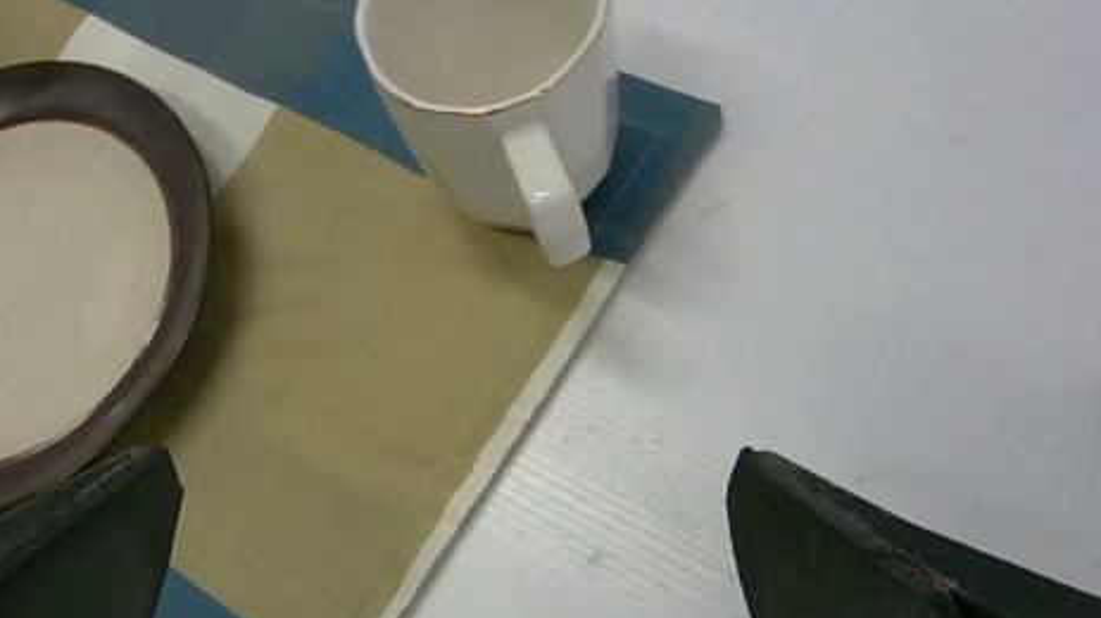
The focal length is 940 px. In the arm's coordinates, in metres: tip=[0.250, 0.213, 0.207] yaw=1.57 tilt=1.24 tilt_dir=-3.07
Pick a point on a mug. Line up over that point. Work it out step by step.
Mug: pixel (483, 20)
Going straight down, the gripper lands at: (583, 598)
Gap right in the image ≈ -0.016 m
Gap up in the image ≈ 0.197 m
Image right, in the arm's axes = (cos(yaw), sin(yaw)) = (cos(1.57), sin(1.57)) = (0.001, 1.000)
Image up, in the arm's axes = (-sin(yaw), cos(yaw)) = (-1.000, 0.001)
Move = gap right * image right + gap up * image up = -0.016 * (0.001, 1.000) + 0.197 * (-1.000, 0.001) = (-0.197, -0.016) m
New position = tip + move = (0.250, 0.213) + (-0.197, -0.016) = (0.053, 0.197) m
Length of the move = sqrt((-0.197)^2 + (-0.016)^2) = 0.198 m
Lined up before the move (within 0.02 m)? 0.198 >= 0.02, so no
